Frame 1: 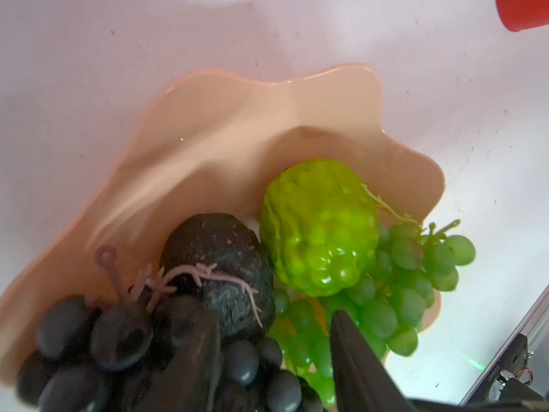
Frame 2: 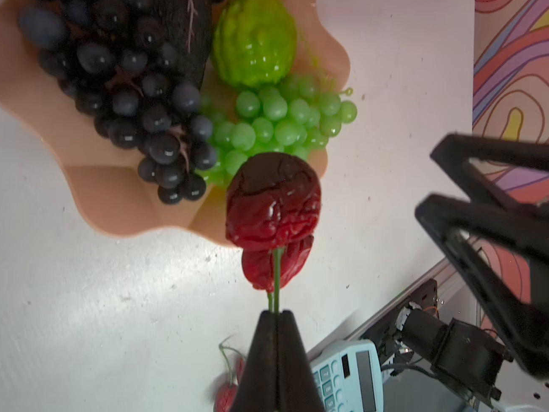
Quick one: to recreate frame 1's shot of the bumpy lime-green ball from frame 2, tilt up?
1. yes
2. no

1

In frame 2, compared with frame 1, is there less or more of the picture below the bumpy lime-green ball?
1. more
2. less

1

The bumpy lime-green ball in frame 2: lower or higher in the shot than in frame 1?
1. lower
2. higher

2

